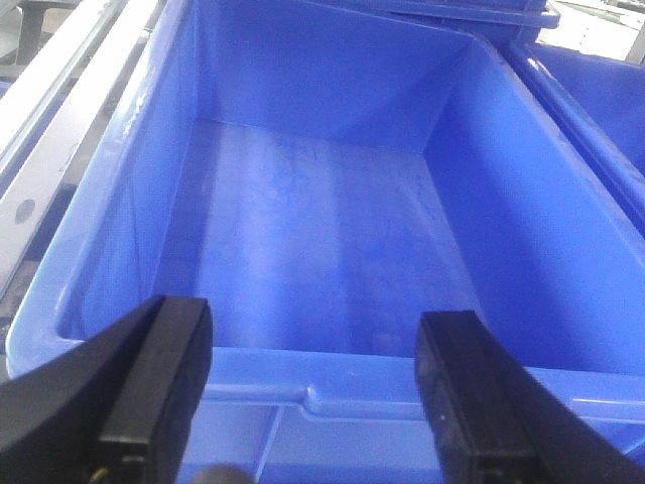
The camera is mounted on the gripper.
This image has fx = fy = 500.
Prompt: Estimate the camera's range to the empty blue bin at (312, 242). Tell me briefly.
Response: I'd estimate 51.4 centimetres.

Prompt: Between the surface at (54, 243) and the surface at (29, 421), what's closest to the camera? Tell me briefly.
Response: the surface at (29, 421)

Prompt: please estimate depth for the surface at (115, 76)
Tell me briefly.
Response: Somewhere near 66.9 centimetres.

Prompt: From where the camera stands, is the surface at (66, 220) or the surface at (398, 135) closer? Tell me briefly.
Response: The surface at (66, 220) is nearer.

